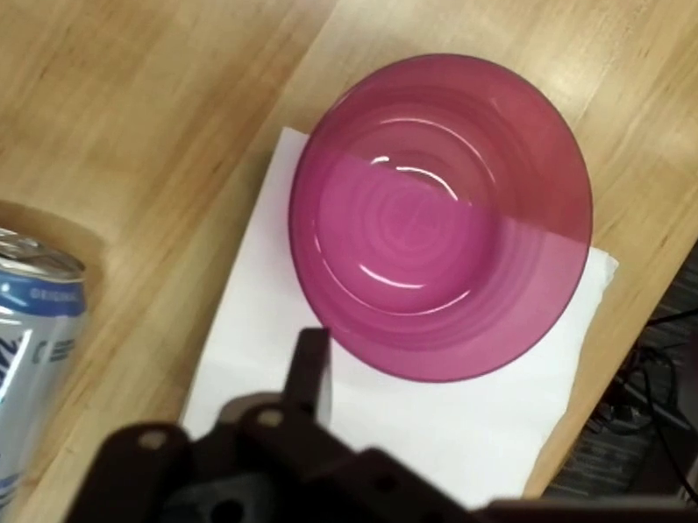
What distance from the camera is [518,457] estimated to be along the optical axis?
0.980 feet

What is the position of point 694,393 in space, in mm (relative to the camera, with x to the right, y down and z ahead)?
(83, 32, 148)

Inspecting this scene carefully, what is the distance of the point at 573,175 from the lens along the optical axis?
264 mm

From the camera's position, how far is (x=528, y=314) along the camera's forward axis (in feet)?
0.895

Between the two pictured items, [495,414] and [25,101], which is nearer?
[25,101]

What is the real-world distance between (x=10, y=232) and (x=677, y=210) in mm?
324

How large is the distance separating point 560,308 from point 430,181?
78 mm

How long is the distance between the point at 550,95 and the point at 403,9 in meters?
0.085

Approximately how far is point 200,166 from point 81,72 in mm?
57

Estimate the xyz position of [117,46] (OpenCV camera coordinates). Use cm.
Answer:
(-9.3, -8.6, 26.9)

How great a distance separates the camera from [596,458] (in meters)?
1.472

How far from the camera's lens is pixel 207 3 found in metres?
0.274

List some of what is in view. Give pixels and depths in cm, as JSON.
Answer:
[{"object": "pink bowl", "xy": [441, 218], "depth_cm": 27.2}]

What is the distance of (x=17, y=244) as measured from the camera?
0.246 meters

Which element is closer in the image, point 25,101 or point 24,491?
point 25,101

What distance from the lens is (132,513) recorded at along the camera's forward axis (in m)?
0.090

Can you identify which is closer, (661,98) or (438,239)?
(438,239)

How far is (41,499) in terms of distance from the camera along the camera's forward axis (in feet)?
0.942
